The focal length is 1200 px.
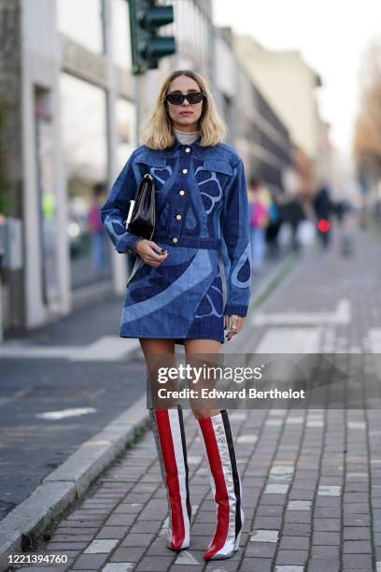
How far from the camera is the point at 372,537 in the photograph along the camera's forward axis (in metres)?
4.87

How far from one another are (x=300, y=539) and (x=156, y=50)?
6323mm

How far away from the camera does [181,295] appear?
15.1 feet

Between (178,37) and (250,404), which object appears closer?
(250,404)

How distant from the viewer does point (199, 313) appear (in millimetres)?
4621

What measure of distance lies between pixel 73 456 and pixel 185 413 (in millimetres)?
1965

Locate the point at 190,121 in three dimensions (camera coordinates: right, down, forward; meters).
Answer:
(0.00, -0.64, 4.67)

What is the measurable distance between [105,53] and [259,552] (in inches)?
597

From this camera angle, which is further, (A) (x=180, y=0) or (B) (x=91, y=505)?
(A) (x=180, y=0)

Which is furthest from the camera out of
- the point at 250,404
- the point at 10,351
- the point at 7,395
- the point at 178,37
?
the point at 178,37

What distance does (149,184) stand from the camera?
15.2ft

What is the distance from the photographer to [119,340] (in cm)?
1214

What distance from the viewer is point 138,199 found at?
4602 mm

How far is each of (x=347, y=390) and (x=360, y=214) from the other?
5807cm

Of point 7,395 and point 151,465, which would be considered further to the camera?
point 7,395

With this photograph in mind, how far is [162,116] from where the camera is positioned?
4.72 meters

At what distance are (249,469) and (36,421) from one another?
1797 millimetres

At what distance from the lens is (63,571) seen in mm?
4500

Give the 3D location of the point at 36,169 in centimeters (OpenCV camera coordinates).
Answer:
(-187, -142, 1459)

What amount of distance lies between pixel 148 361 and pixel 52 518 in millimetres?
989

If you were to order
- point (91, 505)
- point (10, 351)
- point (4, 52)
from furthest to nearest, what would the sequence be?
1. point (4, 52)
2. point (10, 351)
3. point (91, 505)

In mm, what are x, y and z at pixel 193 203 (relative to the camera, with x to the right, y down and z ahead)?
(13, -321, 4645)

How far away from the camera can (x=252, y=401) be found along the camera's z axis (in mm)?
6945
